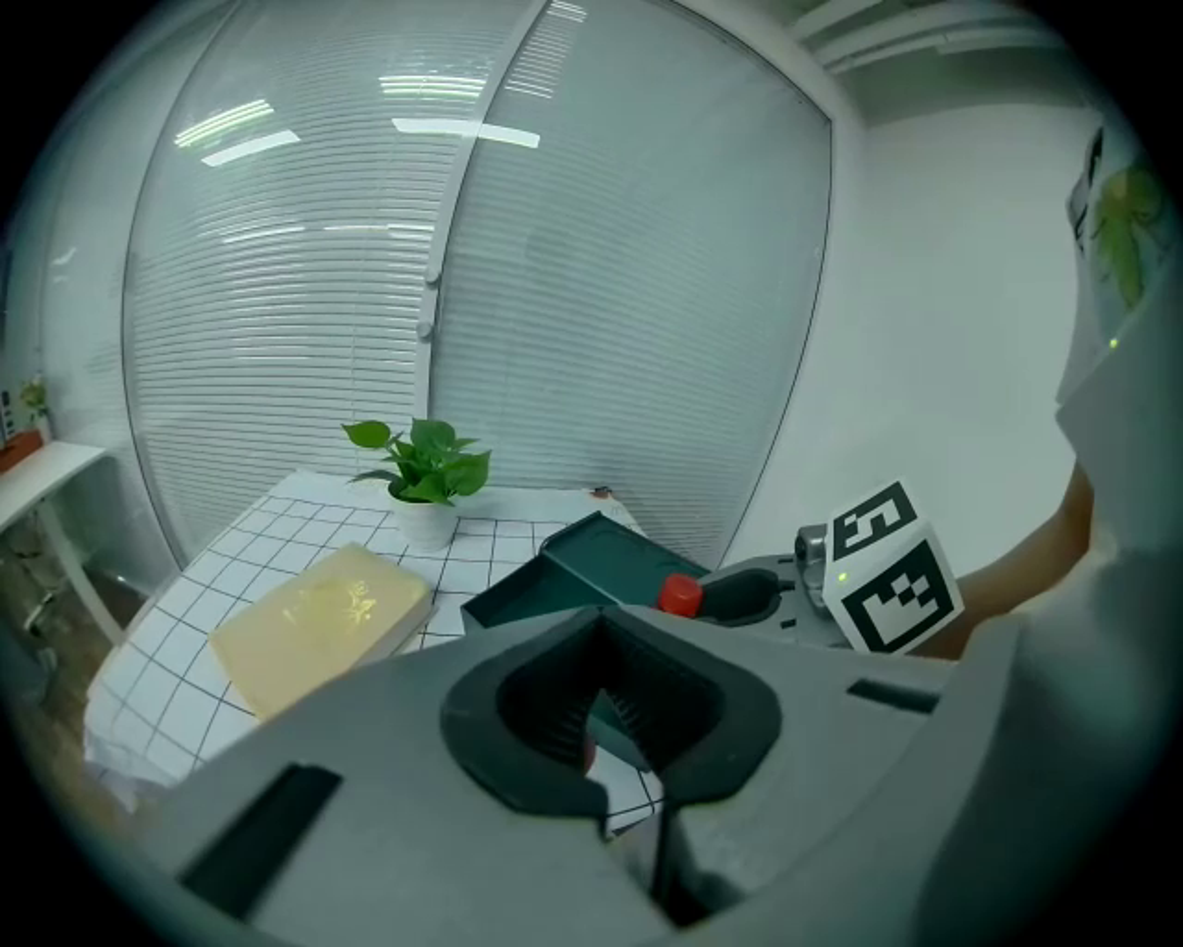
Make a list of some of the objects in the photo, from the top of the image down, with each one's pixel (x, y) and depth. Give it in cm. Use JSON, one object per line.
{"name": "green potted plant", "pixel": [433, 467], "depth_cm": 35.5}
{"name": "dark green box", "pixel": [596, 559], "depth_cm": 36.6}
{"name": "red bottle cap", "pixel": [681, 594], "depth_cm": 18.9}

